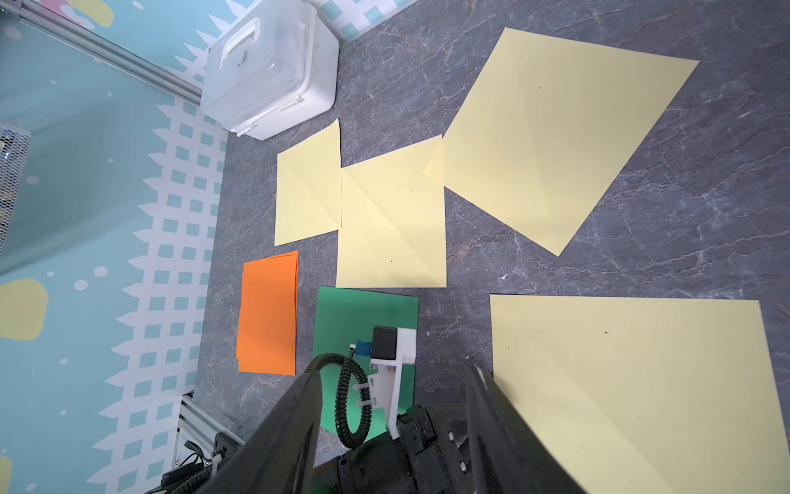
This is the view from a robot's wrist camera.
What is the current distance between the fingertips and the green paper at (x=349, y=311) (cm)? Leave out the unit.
33.9
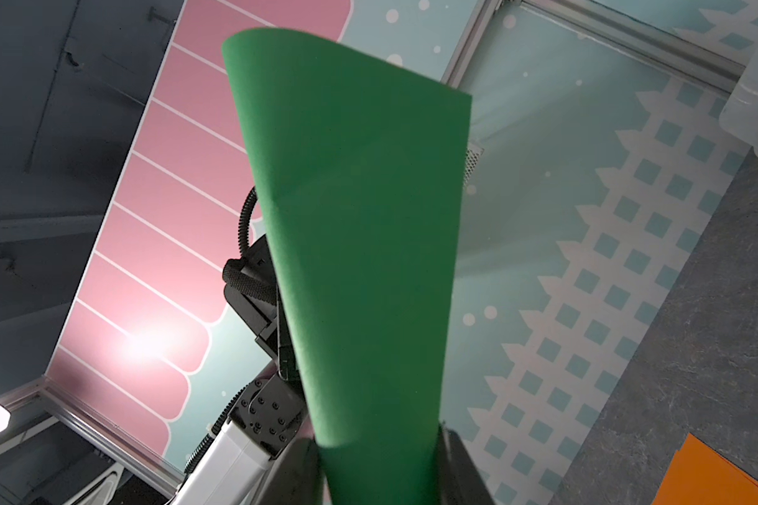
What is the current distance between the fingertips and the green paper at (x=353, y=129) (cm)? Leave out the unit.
7.0
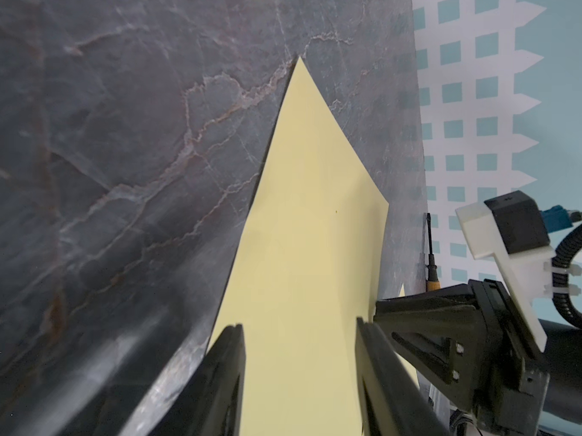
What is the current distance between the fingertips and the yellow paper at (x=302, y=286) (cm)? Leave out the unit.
6.2
